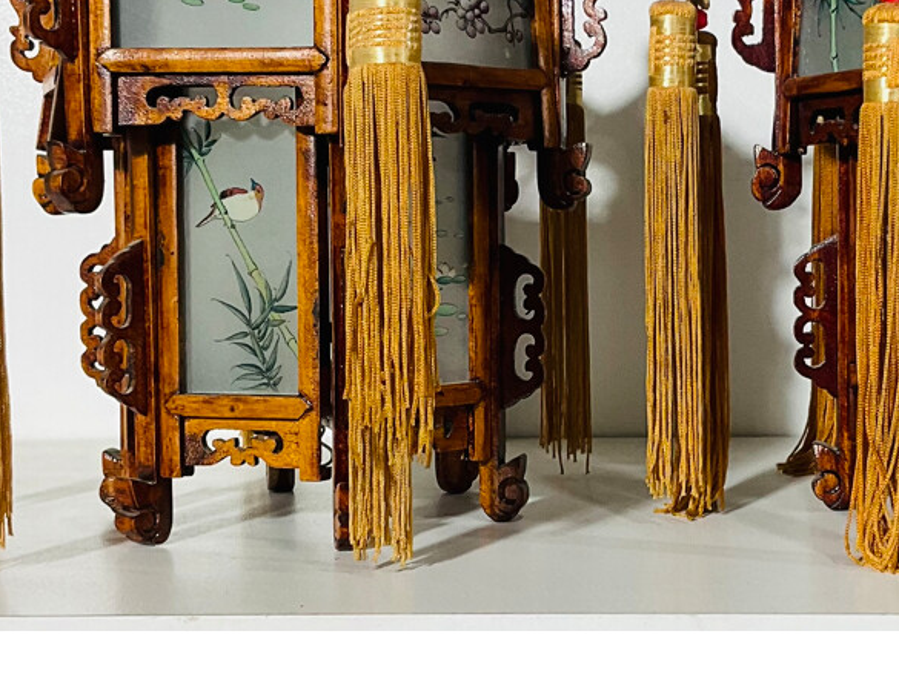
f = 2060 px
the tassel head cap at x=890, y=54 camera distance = 692mm.
